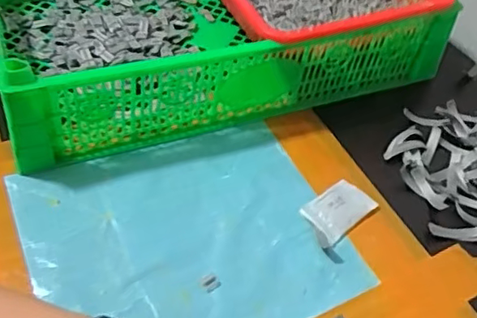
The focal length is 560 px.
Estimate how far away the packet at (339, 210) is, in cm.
48.9
